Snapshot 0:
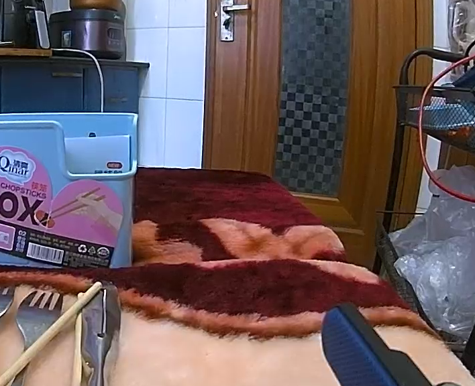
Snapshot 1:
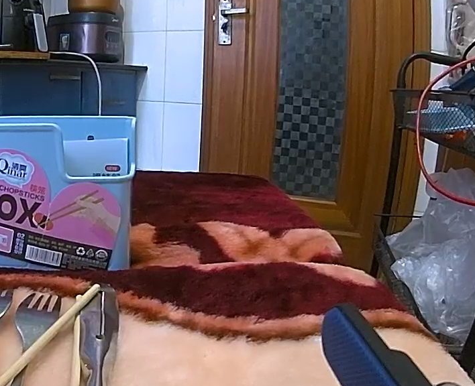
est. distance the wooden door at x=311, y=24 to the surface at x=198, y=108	0.559 m.
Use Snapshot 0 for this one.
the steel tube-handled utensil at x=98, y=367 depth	0.169 m.
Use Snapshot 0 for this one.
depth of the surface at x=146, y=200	0.432 m.
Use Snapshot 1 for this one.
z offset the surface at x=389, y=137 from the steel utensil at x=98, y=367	1.249 m.
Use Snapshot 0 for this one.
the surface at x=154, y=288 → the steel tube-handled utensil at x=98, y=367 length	0.088 m.
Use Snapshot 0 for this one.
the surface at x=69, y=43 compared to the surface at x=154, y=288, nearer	The surface at x=154, y=288.
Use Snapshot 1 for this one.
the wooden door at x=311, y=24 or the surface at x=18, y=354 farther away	The wooden door at x=311, y=24.
